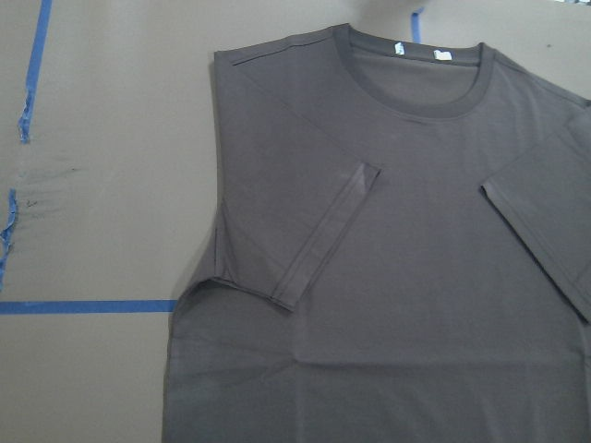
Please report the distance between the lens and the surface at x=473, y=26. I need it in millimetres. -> 530 millimetres
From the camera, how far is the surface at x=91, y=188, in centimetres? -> 38.0 centimetres
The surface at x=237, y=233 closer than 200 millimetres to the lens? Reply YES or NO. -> NO
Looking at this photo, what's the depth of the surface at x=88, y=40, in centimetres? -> 42.5 centimetres
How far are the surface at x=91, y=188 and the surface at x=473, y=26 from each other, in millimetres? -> 477 millimetres
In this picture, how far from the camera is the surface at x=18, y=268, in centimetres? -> 34.9 centimetres
